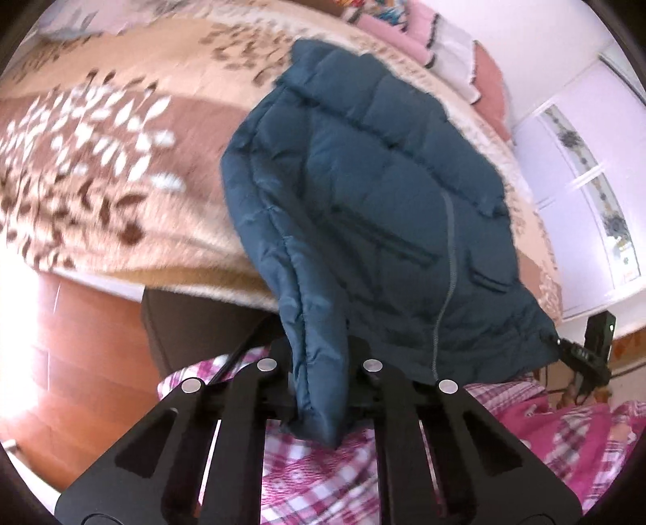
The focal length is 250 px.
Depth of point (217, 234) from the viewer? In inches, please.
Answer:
7.2 inches.
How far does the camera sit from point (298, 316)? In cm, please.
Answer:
9.1 centimeters.
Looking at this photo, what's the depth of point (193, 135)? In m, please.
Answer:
0.199 meters.
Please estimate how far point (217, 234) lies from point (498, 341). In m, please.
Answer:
0.400 meters.
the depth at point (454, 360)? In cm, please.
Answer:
25.2 centimeters.
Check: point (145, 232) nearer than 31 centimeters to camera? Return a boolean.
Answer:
True
